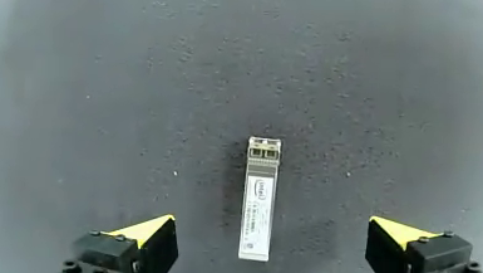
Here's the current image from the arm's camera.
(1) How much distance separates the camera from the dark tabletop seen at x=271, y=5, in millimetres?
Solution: about 130 millimetres
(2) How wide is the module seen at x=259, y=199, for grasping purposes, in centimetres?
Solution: about 1.3 centimetres
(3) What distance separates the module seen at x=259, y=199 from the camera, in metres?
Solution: about 0.110 metres
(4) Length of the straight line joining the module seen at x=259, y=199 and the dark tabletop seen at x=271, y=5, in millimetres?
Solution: about 97 millimetres
